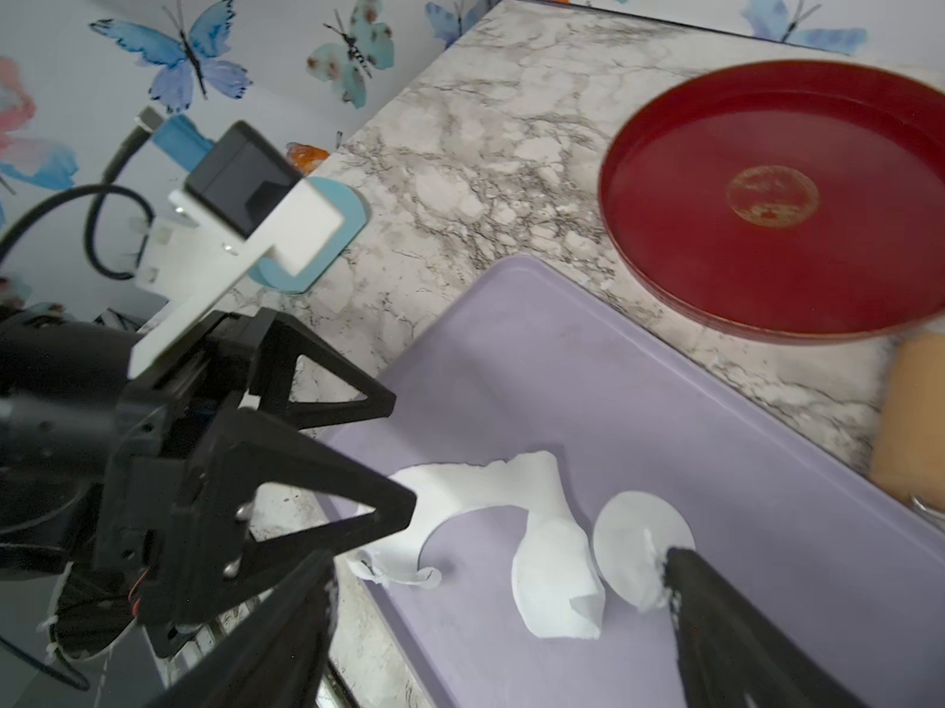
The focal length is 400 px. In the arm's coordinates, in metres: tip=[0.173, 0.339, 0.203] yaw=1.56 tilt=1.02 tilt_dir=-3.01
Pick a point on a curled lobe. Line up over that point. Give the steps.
Curled lobe: pixel (553, 564)
Going straight down, the gripper lands at: (556, 596)
Error right in the image ≈ -0.001 m
Error up in the image ≈ 0.017 m
Image right, in the arm's axes = (cos(yaw), sin(yaw)) = (cos(1.56), sin(1.56)) = (0.011, 1.000)
Image up, in the arm's axes = (-sin(yaw), cos(yaw)) = (-1.000, 0.011)
Move = error right * image right + error up * image up = -0.001 * (0.011, 1.000) + 0.017 * (-1.000, 0.011) = (-0.017, -0.001) m
Goal = tip + move = (0.173, 0.339) + (-0.017, -0.001) = (0.156, 0.338) m
Length of the move = sqrt((-0.017)^2 + (-0.001)^2) = 0.017 m
Lined up before moving (within 0.02 m)? 0.017 < 0.02, so yes
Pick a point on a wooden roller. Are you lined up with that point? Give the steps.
Wooden roller: pixel (928, 423)
Going straight down, the gripper lands at: (556, 596)
Error right in the image ≈ 0.219 m
Error up in the image ≈ 0.080 m
Image right, in the arm's axes = (cos(yaw), sin(yaw)) = (cos(1.56), sin(1.56)) = (0.011, 1.000)
Image up, in the arm's axes = (-sin(yaw), cos(yaw)) = (-1.000, 0.011)
Move = error right * image right + error up * image up = 0.219 * (0.011, 1.000) + 0.080 * (-1.000, 0.011) = (-0.078, 0.220) m
Goal = tip + move = (0.173, 0.339) + (-0.078, 0.220) = (0.095, 0.559) m
Length of the move = sqrt((-0.078)^2 + 0.220^2) = 0.233 m
Lined up (within 0.02 m)? 0.233 >= 0.02, so no
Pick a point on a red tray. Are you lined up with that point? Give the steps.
Red tray: pixel (811, 202)
Going straight down, the gripper lands at: (556, 596)
Error right in the image ≈ 0.240 m
Error up in the image ≈ 0.279 m
Image right, in the arm's axes = (cos(yaw), sin(yaw)) = (cos(1.56), sin(1.56)) = (0.011, 1.000)
Image up, in the arm's axes = (-sin(yaw), cos(yaw)) = (-1.000, 0.011)
Move = error right * image right + error up * image up = 0.240 * (0.011, 1.000) + 0.279 * (-1.000, 0.011) = (-0.276, 0.243) m
Goal = tip + move = (0.173, 0.339) + (-0.276, 0.243) = (-0.103, 0.582) m
Length of the move = sqrt((-0.276)^2 + 0.243^2) = 0.368 m
Lined up (within 0.02 m)? 0.368 >= 0.02, so no
